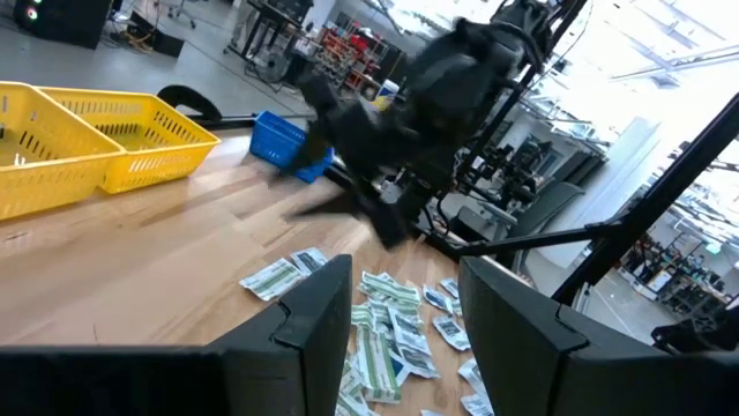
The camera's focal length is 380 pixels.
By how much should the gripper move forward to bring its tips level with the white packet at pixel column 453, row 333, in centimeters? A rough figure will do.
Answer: 32
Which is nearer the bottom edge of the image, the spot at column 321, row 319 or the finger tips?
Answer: the spot at column 321, row 319
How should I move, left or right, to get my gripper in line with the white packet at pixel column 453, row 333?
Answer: right
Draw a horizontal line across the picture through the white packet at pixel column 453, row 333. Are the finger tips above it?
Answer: yes
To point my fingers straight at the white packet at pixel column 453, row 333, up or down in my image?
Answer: down
